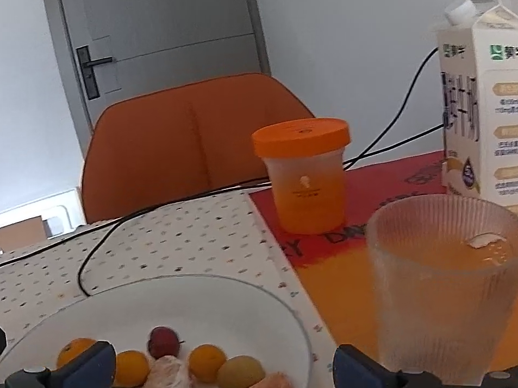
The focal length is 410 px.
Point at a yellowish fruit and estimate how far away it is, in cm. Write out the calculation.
Position in the image: (241, 373)
Edge pixels: (218, 385), (260, 361)
Span in pixels = sqrt((260 - 218)^2 + (385 - 361)^2) = 48 px
True span ≈ 2.7 cm
Depth = focal length * true span / span in pixels = 410 * 2.7 / 48 = 23.1 cm
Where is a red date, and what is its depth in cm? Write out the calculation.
Position in the image: (163, 341)
Edge pixels: (147, 342), (180, 342)
Span in pixels = 180 - 147 = 33 px
True span ≈ 2.2 cm
Depth = focal length * true span / span in pixels = 410 * 2.2 / 33 = 27.3 cm
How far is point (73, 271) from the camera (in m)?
0.449
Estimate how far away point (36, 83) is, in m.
1.511
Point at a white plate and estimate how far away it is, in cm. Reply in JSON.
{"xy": [238, 311], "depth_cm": 27.1}
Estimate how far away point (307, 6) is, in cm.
113.9
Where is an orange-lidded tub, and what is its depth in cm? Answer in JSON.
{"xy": [303, 175], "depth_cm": 38.9}
